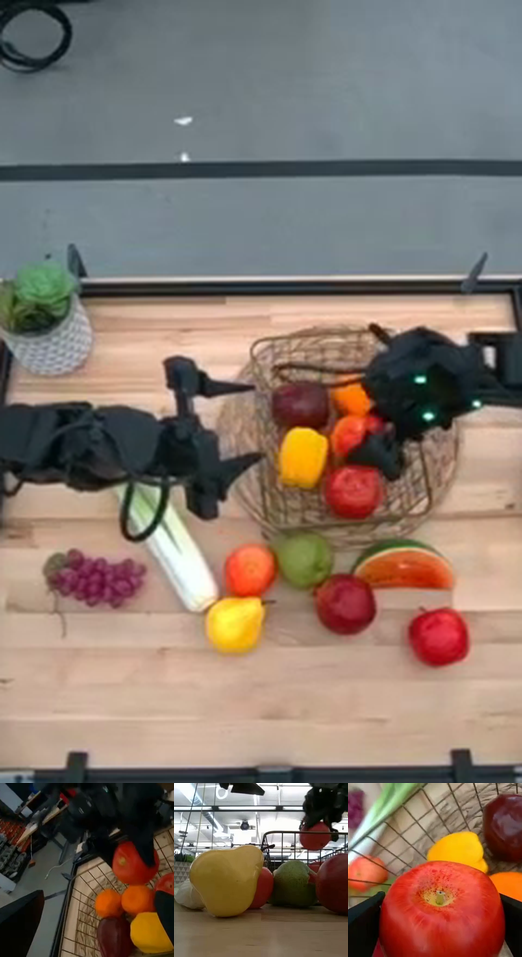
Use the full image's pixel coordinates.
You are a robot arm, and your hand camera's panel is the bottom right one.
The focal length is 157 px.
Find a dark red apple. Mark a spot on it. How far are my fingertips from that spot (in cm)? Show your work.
Where the fingertips would meet: at (440, 897), depth ≈ 10.9 cm
Dark red apple: at (518, 826), depth ≈ 17.6 cm
Forward = object depth − fingertip depth = 17.6 − 10.9 = 6.7 cm
Right of the fingertips ≈ 9.5 cm
Down from the fingertips ≈ -6.9 cm
Distance = √(forward² + right² + down²) = √(6.7² + 9.5² + (-6.9)²) = 13.5 cm
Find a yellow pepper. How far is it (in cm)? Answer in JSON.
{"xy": [458, 850], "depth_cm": 19.6}
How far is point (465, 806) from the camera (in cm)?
29.3
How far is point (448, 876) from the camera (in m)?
0.09
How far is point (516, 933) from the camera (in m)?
0.08
